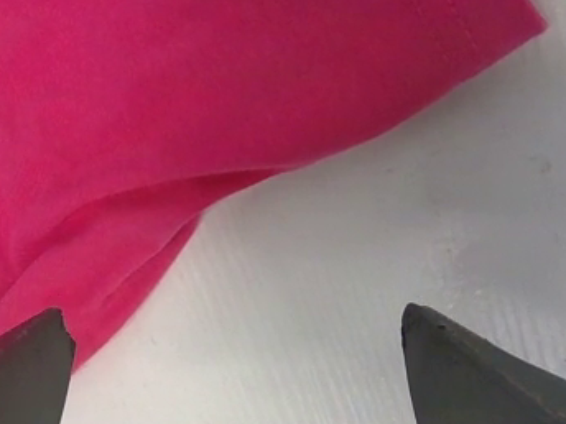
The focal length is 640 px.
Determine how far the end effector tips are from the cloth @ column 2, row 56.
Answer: approx. 5.6 in
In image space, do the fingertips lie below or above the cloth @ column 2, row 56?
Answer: below
